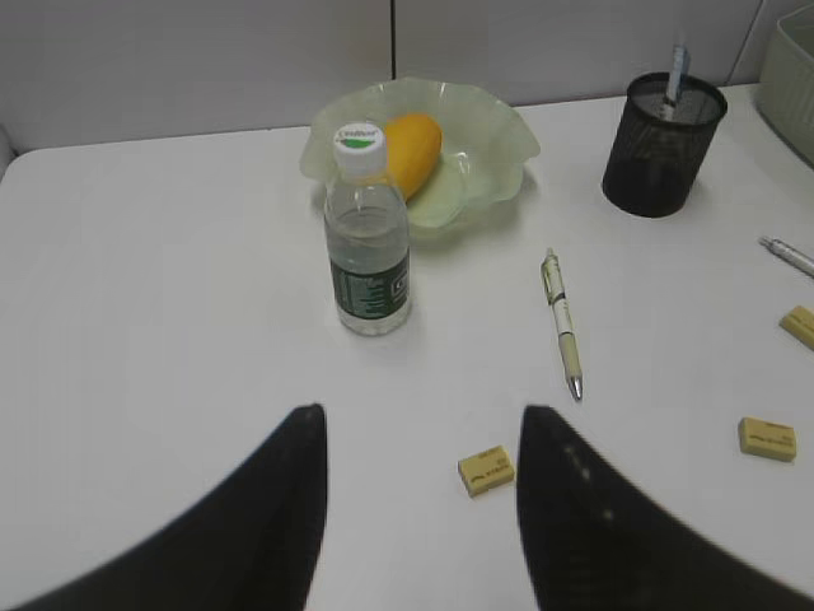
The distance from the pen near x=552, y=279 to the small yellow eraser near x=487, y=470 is 18 centimeters.
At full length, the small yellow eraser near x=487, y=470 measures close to 3 centimeters.
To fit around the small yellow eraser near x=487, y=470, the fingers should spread 2 centimeters.
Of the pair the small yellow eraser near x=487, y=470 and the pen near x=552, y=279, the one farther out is the pen.
